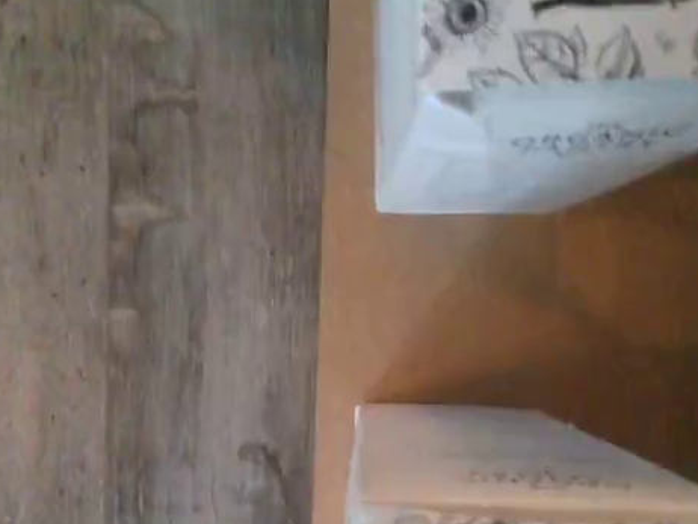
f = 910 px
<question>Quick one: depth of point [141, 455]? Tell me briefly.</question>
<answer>Close to 15.3 inches.</answer>
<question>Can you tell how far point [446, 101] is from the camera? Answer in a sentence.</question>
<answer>Its depth is about 5.7 inches.</answer>
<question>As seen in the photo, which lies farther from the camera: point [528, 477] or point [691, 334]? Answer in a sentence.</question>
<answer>Point [691, 334] lies farther out.</answer>
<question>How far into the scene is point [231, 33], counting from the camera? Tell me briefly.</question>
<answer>Looks like 15.7 inches.</answer>
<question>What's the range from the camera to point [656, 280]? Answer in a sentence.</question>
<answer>It's about 12.8 inches away.</answer>
